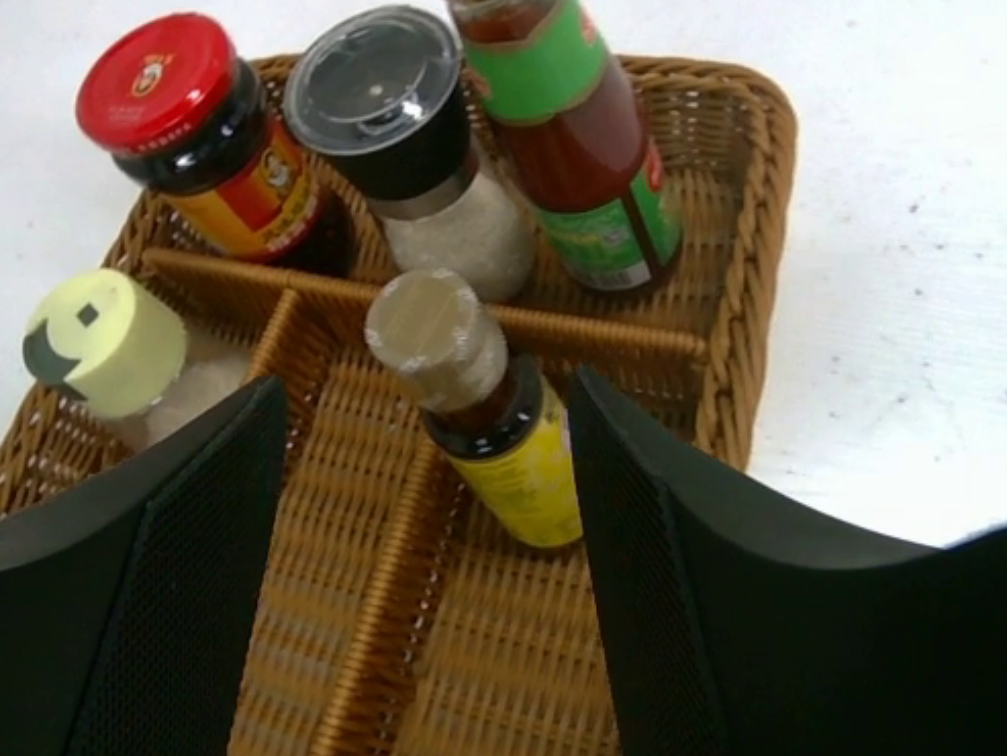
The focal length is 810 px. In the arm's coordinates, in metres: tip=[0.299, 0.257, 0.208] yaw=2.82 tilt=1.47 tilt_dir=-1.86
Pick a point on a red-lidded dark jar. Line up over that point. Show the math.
Red-lidded dark jar: pixel (170, 103)
Where the gripper would land: (600, 604)
Offset right in the picture ≈ -0.113 m
Offset up in the picture ≈ 0.150 m
Picture right, in the arm's axes = (cos(yaw), sin(yaw)) = (cos(2.82), sin(2.82)) = (-0.949, 0.316)
Picture up, in the arm's axes = (-sin(yaw), cos(yaw)) = (-0.316, -0.949)
Move = offset right * picture right + offset up * picture up = -0.113 * (-0.949, 0.316) + 0.150 * (-0.316, -0.949) = (0.060, -0.178) m
New position = tip + move = (0.299, 0.257) + (0.060, -0.178) = (0.359, 0.079) m
Distance to move = sqrt(0.060^2 + (-0.178)^2) = 0.188 m
Lined up before the move (within 0.02 m)? 0.188 >= 0.02, so no
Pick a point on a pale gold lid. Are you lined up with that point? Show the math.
Pale gold lid: pixel (429, 329)
Where the gripper would land: (600, 604)
Offset right in the picture ≈ -0.009 m
Offset up in the picture ≈ 0.030 m
Picture right, in the arm's axes = (cos(yaw), sin(yaw)) = (cos(2.82), sin(2.82)) = (-0.949, 0.316)
Picture up, in the arm's axes = (-sin(yaw), cos(yaw)) = (-0.316, -0.949)
Move = offset right * picture right + offset up * picture up = -0.009 * (-0.949, 0.316) + 0.030 * (-0.316, -0.949) = (-0.001, -0.031) m
New position = tip + move = (0.299, 0.257) + (-0.001, -0.031) = (0.298, 0.226) m
Distance to move = sqrt((-0.001)^2 + (-0.031)^2) = 0.031 m
Lined up (within 0.02 m)? 0.031 >= 0.02, so no
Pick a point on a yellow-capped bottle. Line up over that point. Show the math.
Yellow-capped bottle: pixel (493, 411)
Where the gripper would land: (600, 604)
Offset right in the picture ≈ -0.003 m
Offset up in the picture ≈ 0.023 m
Picture right, in the arm's axes = (cos(yaw), sin(yaw)) = (cos(2.82), sin(2.82)) = (-0.949, 0.316)
Picture up, in the arm's axes = (-sin(yaw), cos(yaw)) = (-0.316, -0.949)
Move = offset right * picture right + offset up * picture up = -0.003 * (-0.949, 0.316) + 0.023 * (-0.316, -0.949) = (-0.004, -0.023) m
New position = tip + move = (0.299, 0.257) + (-0.004, -0.023) = (0.295, 0.234) m
Distance to move = sqrt((-0.004)^2 + (-0.023)^2) = 0.023 m
Lined up before the move (within 0.02 m)? 0.023 >= 0.02, so no
